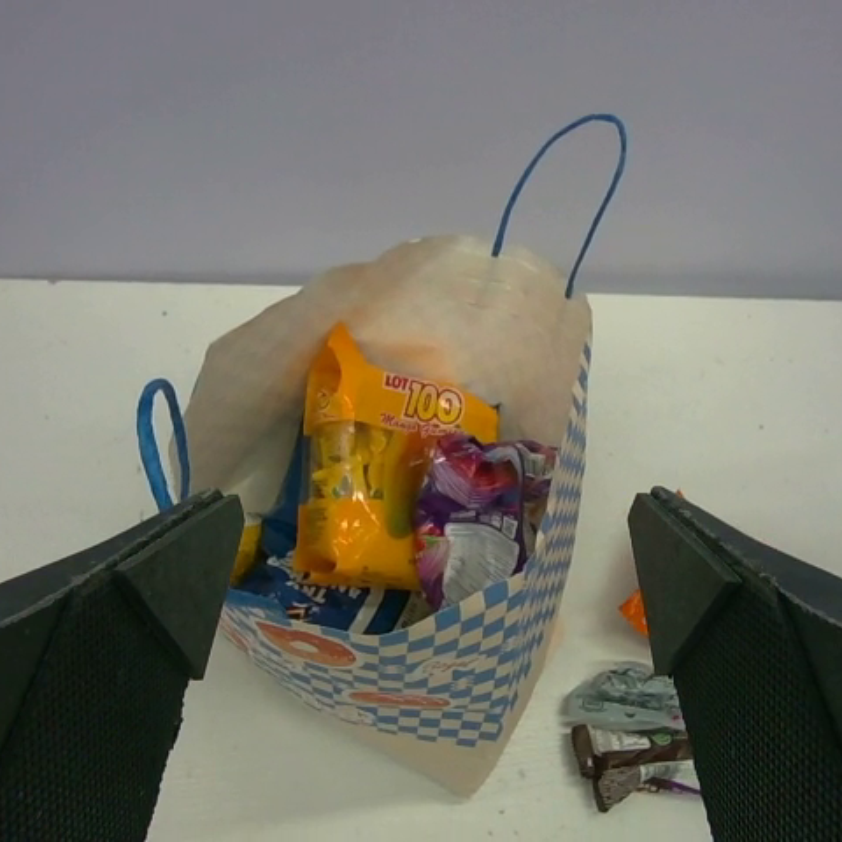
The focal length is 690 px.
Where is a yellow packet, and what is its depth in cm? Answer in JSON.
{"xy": [371, 421], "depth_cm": 45.6}
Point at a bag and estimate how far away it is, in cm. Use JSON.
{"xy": [432, 692], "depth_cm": 32.9}
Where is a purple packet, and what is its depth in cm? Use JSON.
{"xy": [483, 499], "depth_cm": 43.3}
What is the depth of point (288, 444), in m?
0.519
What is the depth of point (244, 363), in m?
0.386
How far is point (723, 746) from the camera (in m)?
0.077
